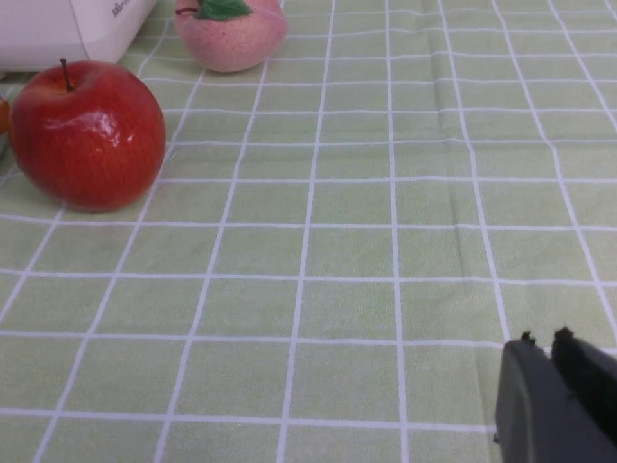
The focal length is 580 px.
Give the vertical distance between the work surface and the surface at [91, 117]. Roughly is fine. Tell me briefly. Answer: Its height is 6 centimeters.
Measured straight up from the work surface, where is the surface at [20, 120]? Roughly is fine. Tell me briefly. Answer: Its height is 6 centimeters.
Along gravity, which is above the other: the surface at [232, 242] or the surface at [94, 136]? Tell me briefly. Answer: The surface at [94, 136] is higher.
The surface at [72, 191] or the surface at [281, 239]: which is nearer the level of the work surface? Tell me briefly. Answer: It's the surface at [281, 239].
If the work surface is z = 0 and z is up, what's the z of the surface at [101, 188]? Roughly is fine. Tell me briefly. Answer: It's 3 centimeters up.
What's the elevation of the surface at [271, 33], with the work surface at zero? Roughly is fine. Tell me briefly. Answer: Its height is 3 centimeters.
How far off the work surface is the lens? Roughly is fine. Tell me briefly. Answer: The camera is at 22 centimeters.
